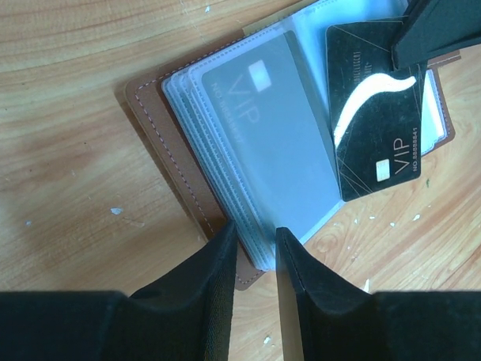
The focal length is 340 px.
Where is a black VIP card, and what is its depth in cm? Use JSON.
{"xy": [374, 92], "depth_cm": 16.6}
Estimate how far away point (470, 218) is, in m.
0.274
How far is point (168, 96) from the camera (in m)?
0.126
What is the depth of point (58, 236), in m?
0.121
